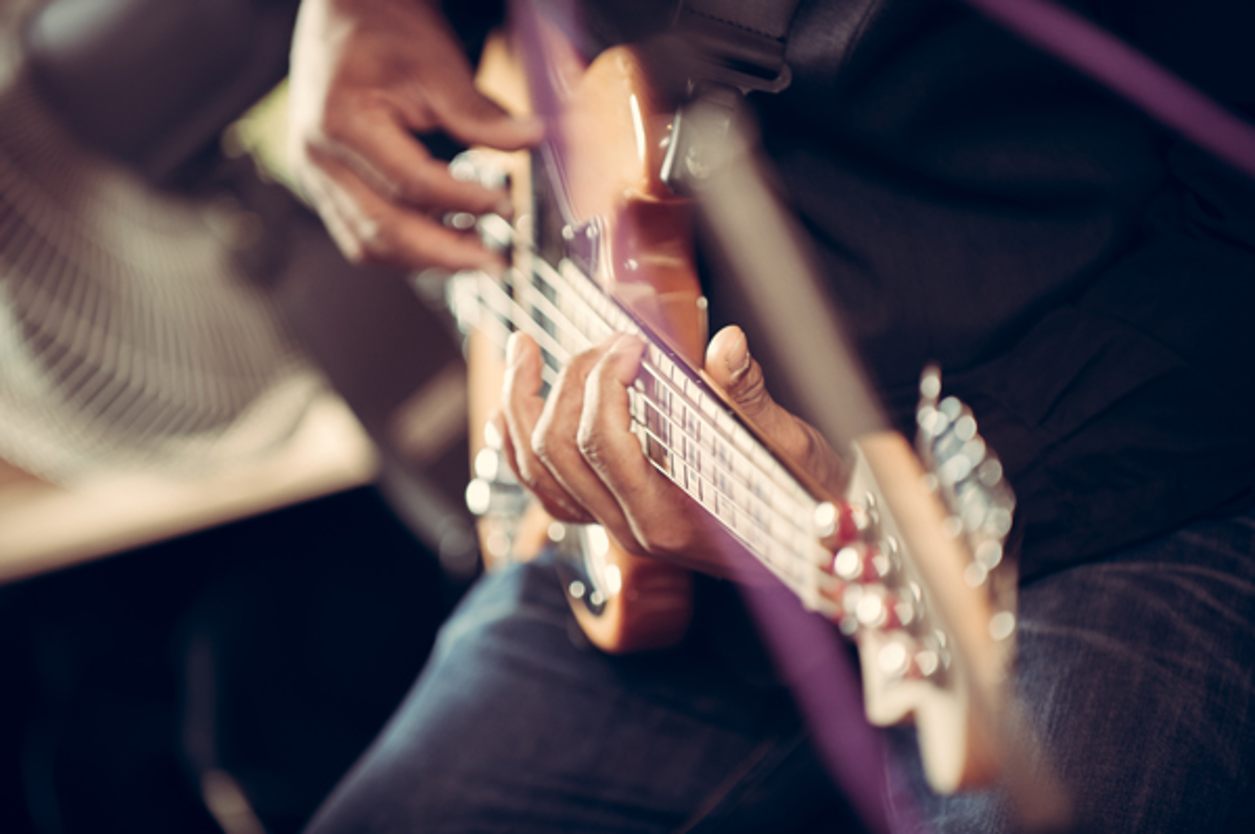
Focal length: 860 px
How about the fretboard at (x=659, y=412), does it exceed 0.09 meters across?
A: Yes
B: No
-> B
Hey, how wide's the wooden guitar at (x=708, y=446)?
A: 0.164 meters
B: 0.057 meters
C: 0.277 meters
D: 0.097 meters
-> C
Any idea how wide the guitar headstock at (x=929, y=584) is?
A: 0.107 meters
B: 0.049 meters
-> A
